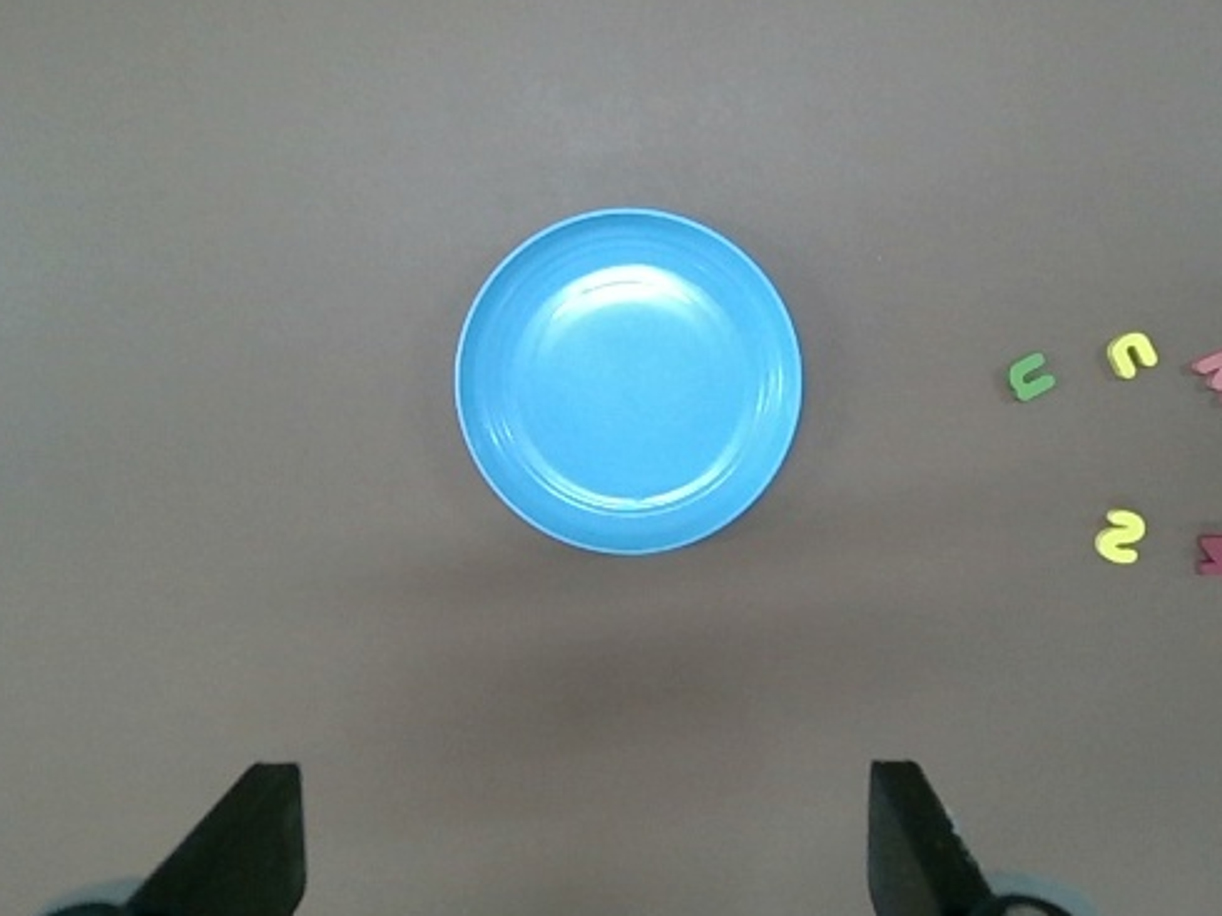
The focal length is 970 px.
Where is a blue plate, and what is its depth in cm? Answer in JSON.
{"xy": [628, 369], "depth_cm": 56.6}
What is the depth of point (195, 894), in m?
0.115
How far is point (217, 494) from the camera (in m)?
0.581
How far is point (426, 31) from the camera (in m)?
0.552
